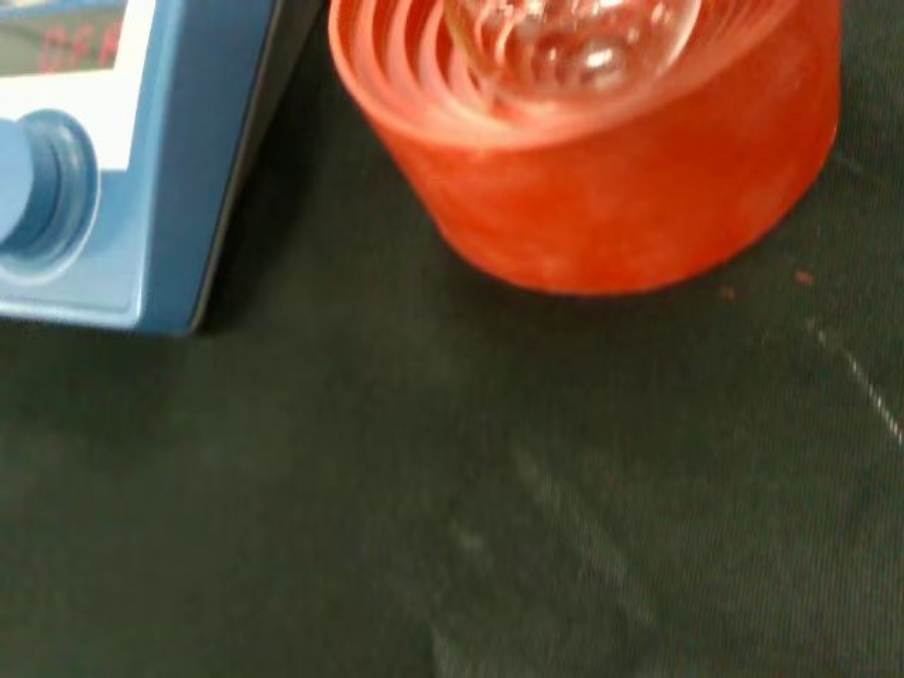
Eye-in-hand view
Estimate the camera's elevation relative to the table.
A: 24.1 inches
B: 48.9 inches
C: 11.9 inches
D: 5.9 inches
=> D
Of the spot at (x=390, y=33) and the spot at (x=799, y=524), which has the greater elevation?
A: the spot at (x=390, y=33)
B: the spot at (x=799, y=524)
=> A
